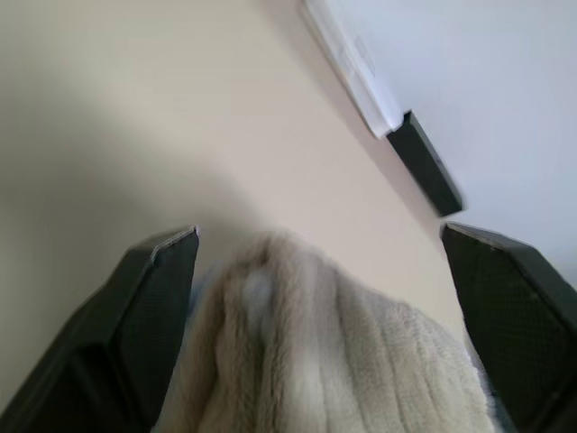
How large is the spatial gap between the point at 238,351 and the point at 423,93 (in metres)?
0.56

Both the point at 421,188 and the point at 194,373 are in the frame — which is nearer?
the point at 194,373

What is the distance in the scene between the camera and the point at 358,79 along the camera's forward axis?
448 millimetres

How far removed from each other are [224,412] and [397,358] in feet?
0.17

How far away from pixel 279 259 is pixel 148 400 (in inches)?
1.89

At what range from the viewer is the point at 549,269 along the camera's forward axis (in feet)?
0.22

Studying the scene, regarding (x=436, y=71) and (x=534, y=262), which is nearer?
(x=534, y=262)

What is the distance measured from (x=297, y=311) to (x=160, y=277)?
0.04m

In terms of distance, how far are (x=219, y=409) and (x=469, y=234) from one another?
7.2 cm

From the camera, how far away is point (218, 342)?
8.8 cm

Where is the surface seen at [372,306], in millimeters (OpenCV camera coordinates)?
(27, 27, 109)

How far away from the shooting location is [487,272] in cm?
7.8

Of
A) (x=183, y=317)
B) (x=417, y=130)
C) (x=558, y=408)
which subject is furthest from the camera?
(x=417, y=130)

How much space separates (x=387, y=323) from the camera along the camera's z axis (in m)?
0.11

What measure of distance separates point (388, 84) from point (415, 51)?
57 mm

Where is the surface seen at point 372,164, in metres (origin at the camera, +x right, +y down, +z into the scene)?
(0.106, -0.063, 0.434)

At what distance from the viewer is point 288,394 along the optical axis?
0.08 m

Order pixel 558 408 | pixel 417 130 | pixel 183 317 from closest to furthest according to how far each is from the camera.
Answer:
pixel 558 408 → pixel 183 317 → pixel 417 130

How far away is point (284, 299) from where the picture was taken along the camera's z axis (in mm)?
91

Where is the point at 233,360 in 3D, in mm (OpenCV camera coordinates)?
(-12, 33, 82)

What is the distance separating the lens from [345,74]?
427 mm

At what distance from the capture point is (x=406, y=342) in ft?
0.34

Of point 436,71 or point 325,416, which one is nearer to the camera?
point 325,416
